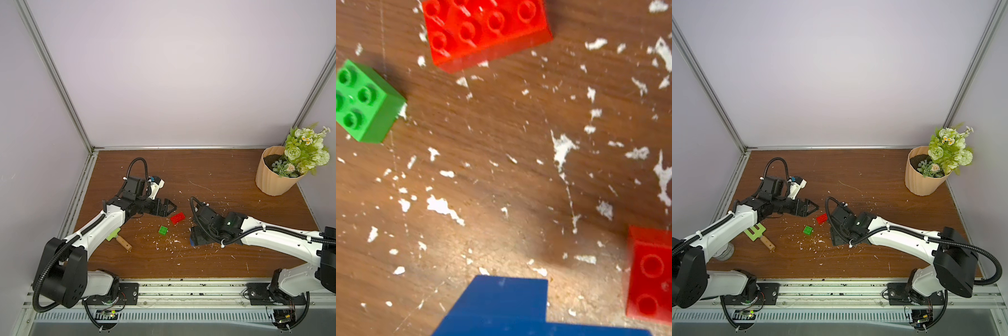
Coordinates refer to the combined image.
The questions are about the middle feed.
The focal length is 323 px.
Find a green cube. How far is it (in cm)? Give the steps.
Pixel: (362, 101)
Edge pixels: (341, 126), (384, 79)
Apparent size = √((384 − 341)² + (126 − 79)²) = 64 px
Physical size ≈ 3.5 cm
Depth = focal length × physical size ÷ apparent size = 323 × 3.5 ÷ 64 = 17.7 cm
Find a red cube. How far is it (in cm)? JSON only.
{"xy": [668, 277], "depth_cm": 13.5}
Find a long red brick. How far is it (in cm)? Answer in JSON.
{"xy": [485, 14], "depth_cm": 16.5}
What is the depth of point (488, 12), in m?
0.165
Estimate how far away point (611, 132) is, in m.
0.173
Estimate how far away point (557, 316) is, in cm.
18.7
